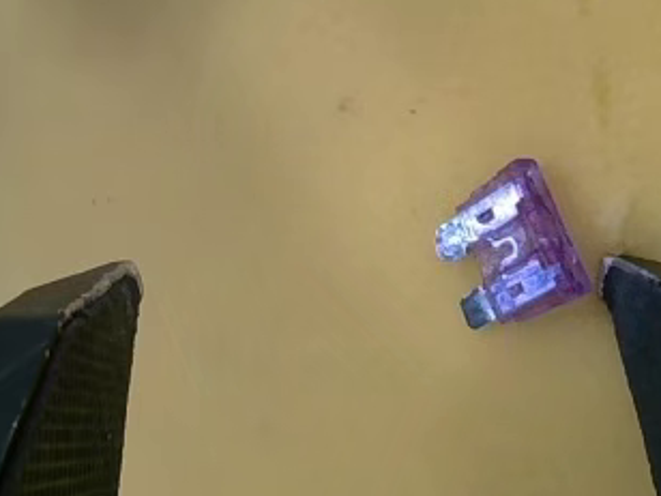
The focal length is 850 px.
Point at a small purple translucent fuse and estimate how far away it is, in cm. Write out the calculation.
Position in the image: (516, 248)
Edge pixels: (478, 189), (536, 317)
Apparent size = √((536 - 478)² + (317 - 189)²) = 141 px
Actual size ≈ 1.8 cm
Depth = focal length × actual size / apparent size = 850 × 1.8 / 141 = 10.9 cm
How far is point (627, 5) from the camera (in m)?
0.099
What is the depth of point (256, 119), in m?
0.147
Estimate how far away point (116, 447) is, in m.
0.097
